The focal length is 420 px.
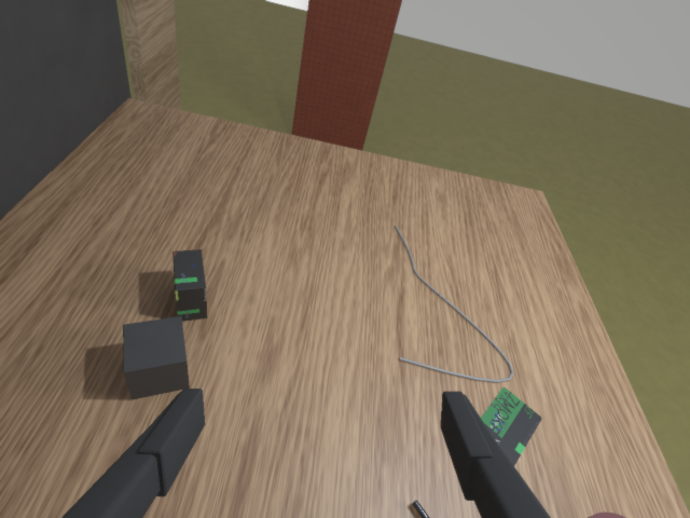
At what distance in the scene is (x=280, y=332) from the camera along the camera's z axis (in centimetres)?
51.3

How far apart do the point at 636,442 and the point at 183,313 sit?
55.8cm

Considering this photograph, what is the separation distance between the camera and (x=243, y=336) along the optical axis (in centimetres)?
49.9

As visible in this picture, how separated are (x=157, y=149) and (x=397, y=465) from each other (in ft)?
2.022

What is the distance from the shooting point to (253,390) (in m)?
0.455

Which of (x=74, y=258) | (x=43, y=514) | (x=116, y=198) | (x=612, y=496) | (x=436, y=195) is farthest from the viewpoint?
(x=436, y=195)

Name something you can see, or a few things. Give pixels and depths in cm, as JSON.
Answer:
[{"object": "block", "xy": [154, 357], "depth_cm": 40.0}, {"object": "box", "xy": [190, 285], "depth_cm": 46.4}, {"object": "card", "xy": [510, 423], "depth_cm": 49.0}]

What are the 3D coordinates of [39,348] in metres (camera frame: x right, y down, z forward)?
(-0.318, 0.092, 0.440)

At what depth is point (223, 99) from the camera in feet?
8.295

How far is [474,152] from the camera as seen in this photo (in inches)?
107.01

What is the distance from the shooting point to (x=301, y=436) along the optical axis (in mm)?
431

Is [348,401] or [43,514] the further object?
[348,401]

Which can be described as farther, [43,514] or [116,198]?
[116,198]

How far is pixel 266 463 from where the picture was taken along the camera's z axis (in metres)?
0.406

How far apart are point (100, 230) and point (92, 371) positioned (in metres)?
0.216

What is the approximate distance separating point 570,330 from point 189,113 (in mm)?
769

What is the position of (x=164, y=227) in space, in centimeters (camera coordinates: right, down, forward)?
(-25.5, -4.5, 59.7)

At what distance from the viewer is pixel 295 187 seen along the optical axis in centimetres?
72.6
